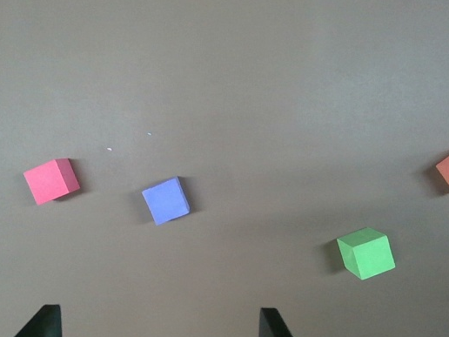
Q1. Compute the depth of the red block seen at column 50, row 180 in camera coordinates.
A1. 562 mm

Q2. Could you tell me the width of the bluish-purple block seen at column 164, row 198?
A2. 62 mm

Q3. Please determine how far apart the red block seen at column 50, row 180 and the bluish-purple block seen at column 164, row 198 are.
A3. 193 mm

